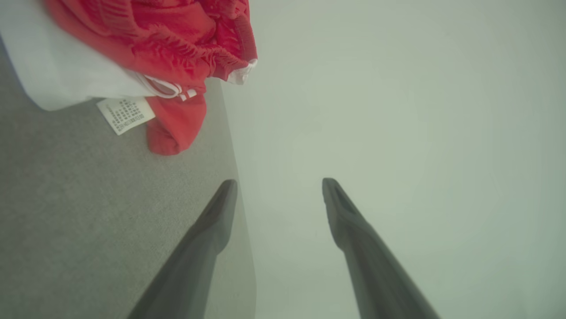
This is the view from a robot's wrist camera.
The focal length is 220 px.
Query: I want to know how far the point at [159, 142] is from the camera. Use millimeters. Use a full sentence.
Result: The distance from the camera to the point at [159, 142] is 186 mm.
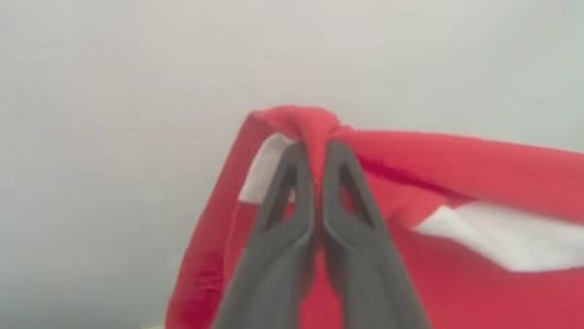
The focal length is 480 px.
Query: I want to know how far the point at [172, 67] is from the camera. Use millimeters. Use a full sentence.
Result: The distance from the camera to the point at [172, 67] is 401 mm.
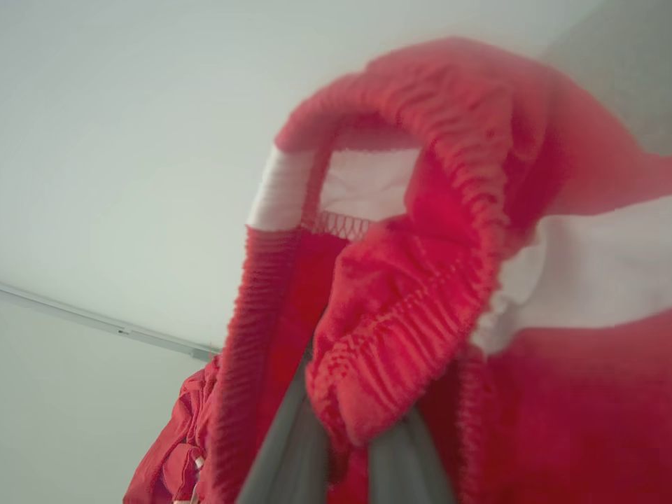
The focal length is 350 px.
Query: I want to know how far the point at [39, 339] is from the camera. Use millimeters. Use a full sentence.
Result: The distance from the camera to the point at [39, 339] is 1026 mm.
